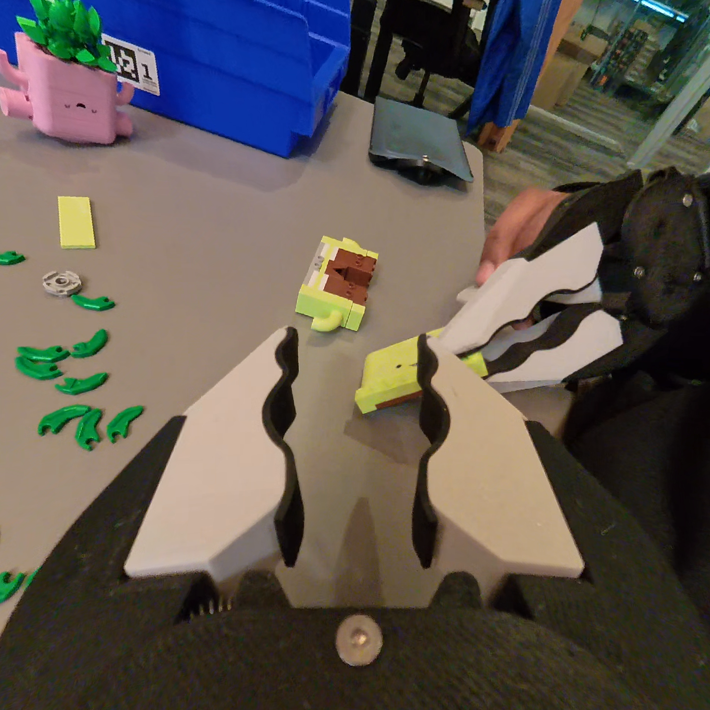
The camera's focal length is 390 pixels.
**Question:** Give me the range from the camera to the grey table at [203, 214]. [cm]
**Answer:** approx. 28.4cm

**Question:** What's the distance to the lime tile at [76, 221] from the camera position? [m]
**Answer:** approx. 0.242m

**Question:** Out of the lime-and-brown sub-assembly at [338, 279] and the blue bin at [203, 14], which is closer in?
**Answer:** the lime-and-brown sub-assembly

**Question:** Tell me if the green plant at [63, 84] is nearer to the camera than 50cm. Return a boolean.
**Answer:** true

